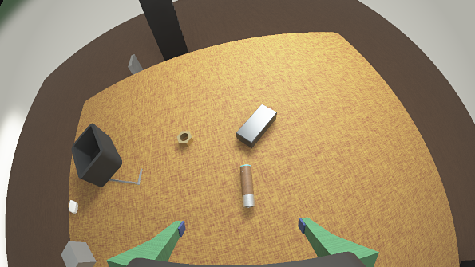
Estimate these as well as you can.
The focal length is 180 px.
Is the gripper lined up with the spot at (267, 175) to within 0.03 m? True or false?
False

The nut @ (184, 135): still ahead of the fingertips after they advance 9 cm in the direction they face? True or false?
True

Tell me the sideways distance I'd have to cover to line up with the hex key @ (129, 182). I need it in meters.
0.211 m left

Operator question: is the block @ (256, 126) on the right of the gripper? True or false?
True

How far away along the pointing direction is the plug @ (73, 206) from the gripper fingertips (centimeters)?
11.8 cm

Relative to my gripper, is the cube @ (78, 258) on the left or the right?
Left

